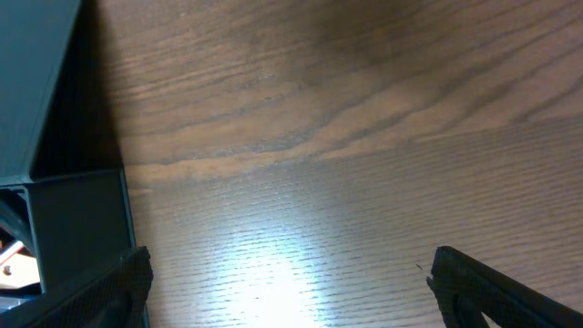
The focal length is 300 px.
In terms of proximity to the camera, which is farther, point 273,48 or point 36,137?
point 273,48

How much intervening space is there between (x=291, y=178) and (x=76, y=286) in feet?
0.57

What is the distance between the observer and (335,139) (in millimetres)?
226

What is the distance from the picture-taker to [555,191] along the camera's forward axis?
209 mm

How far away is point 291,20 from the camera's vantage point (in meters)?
0.22

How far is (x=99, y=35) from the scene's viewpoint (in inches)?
9.62

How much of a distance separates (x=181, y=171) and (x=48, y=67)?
11.5 cm

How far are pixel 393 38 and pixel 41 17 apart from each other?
0.27 m

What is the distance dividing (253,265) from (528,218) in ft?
0.69

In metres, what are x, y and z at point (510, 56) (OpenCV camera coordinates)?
(0.155, -0.075, 0.205)

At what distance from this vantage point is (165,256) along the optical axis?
254mm

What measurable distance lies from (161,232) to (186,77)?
0.433ft

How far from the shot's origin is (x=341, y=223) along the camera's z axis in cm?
23.1

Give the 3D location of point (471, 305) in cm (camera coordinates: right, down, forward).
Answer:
(4.8, 3.8, 7.7)

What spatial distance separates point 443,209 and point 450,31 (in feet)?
0.42

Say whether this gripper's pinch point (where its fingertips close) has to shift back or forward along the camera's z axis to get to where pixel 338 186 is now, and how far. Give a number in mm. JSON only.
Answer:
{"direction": "forward", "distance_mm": 134}

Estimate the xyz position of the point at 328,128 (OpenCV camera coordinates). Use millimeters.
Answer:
(30, -26, 226)

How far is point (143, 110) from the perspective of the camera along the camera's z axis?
24.5 cm

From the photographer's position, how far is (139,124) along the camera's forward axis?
24.6 cm

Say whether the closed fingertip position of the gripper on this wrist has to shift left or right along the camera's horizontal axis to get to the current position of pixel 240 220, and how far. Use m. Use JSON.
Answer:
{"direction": "left", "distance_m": 0.040}

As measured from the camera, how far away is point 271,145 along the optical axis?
0.764 ft

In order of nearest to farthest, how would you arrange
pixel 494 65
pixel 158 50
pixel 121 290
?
pixel 121 290
pixel 494 65
pixel 158 50

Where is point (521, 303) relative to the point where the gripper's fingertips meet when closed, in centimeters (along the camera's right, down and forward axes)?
(4.9, -0.5, -3.3)

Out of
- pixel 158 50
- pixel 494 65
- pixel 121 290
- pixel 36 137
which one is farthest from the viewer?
pixel 158 50

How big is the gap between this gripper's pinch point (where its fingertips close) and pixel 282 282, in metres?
0.16

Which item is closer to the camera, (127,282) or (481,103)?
(127,282)
